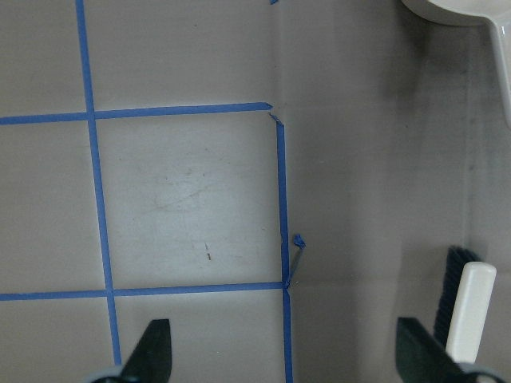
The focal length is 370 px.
What forward advance puts the fingertips level with the brush handle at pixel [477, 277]? Round it. Say it as you would aloud. Answer: Eleven inches.
Sideways distance, fingertips to the brush handle? Round it. Say it as you would aloud. Answer: Ten inches to the right.
